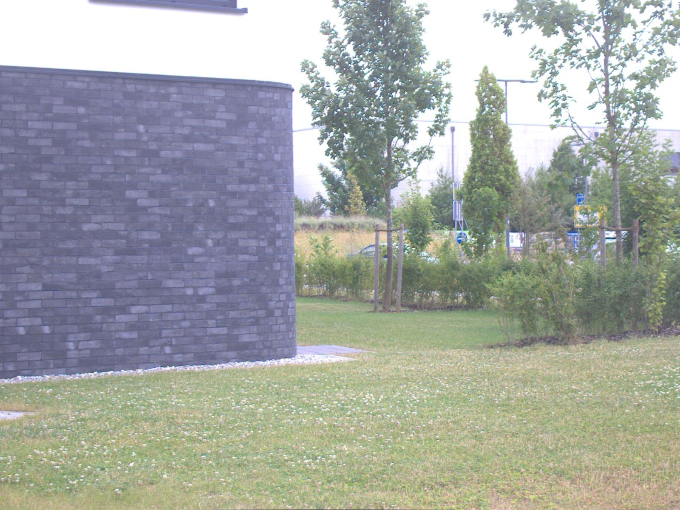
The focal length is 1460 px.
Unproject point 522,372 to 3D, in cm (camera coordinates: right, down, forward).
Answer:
(169, 109, 1357)

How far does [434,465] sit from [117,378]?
5847 mm

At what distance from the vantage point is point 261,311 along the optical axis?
49.2 ft

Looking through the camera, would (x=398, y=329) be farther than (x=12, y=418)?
Yes

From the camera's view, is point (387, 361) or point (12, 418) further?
point (387, 361)

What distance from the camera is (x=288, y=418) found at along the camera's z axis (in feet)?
34.4

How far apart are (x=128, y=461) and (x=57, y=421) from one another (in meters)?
2.03

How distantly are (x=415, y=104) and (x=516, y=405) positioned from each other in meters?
13.3

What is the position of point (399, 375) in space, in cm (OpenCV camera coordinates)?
(55, 111, 1347)

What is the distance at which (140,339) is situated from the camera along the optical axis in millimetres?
14285

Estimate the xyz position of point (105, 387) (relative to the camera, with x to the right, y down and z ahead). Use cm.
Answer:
(-206, 116, 1275)

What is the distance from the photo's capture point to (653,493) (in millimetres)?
7633

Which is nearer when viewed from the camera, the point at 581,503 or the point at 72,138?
the point at 581,503

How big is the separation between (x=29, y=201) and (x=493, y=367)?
474cm

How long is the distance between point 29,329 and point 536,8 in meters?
7.74

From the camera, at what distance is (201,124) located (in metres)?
14.6

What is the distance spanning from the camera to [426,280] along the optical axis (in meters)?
26.6

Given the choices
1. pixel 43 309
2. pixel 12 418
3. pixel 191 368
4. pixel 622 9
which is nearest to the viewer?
pixel 12 418

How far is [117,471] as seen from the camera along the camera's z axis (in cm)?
848

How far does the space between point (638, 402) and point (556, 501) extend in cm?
362

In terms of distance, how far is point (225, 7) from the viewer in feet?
48.8

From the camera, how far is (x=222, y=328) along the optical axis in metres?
14.7

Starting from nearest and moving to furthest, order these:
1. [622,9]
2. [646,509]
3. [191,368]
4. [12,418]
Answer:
[646,509] → [12,418] → [191,368] → [622,9]
